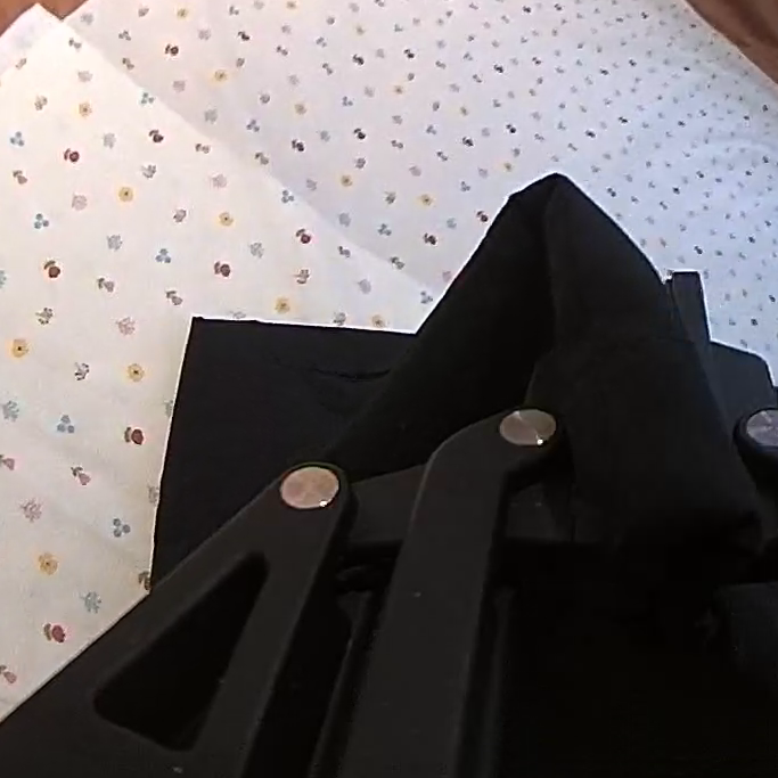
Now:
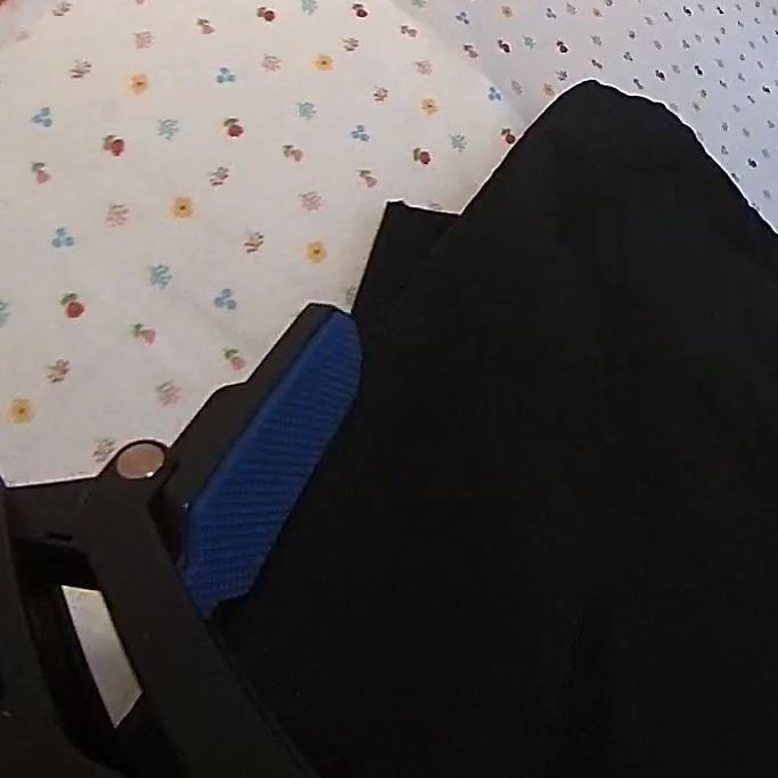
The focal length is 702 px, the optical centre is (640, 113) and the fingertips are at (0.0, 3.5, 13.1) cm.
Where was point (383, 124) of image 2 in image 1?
[183, 244]
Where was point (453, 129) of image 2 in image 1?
[250, 237]
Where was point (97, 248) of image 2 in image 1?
out of view
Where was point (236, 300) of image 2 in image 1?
[74, 424]
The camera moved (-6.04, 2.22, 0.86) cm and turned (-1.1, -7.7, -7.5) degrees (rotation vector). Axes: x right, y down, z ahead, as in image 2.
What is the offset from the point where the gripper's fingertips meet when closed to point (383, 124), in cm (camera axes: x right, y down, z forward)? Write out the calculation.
Match in image 1: (183, 244)
Lens distortion: too large to triangulate
Estimated depth: about 25.8 cm
Right of the camera: about -9.9 cm
Down from the camera: about 0.4 cm
From the fingertips = (right, down, depth) - fingertips = (-9.9, 0.4, 25.8) - (0.0, 3.5, 13.1) = (-9.9, -3.1, 12.7) cm
Between the fingers? no
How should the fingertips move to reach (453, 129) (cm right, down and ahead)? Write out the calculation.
Match in image 1: (250, 237)
Lens distortion: too large to triangulate
Estimated depth: about 28.2 cm
Right of the camera: about -7.7 cm
Down from the camera: about 0.6 cm
From the fingertips = (right, down, depth) - fingertips = (-7.7, 0.6, 28.2) - (0.0, 3.5, 13.1) = (-7.7, -2.9, 15.1) cm
Between the fingers? no
